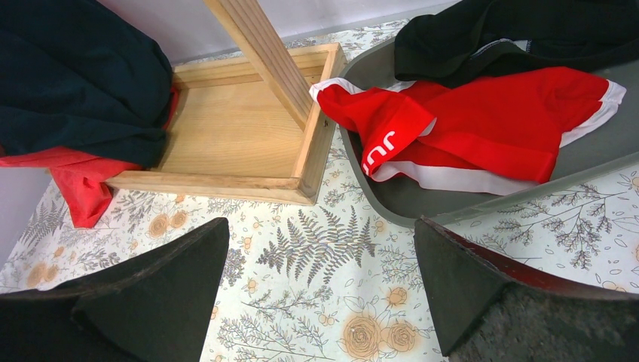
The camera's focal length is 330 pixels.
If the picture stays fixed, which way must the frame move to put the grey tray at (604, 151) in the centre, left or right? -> right
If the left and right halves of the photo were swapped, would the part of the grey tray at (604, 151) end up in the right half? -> no
